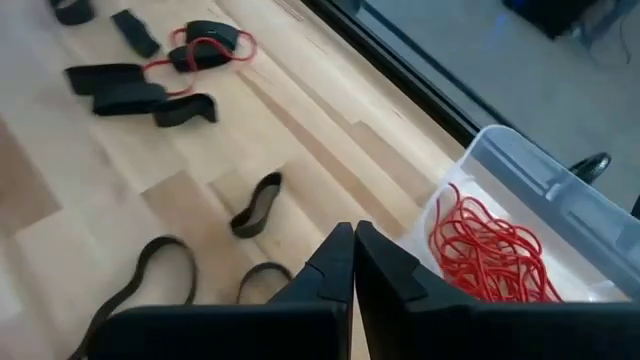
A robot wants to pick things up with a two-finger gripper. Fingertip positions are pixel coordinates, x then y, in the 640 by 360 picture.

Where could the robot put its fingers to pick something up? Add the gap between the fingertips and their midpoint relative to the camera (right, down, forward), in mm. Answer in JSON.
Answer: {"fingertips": [[237, 195], [283, 222]], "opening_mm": 42, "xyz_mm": [-51, 22, 253]}

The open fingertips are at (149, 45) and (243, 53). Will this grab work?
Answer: No

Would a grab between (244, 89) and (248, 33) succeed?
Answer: No

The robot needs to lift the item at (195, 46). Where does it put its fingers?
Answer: [[176, 27], [250, 48]]

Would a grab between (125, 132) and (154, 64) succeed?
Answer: Yes

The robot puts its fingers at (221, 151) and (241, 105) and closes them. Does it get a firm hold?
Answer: No

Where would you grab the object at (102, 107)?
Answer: [[136, 125], [159, 72]]

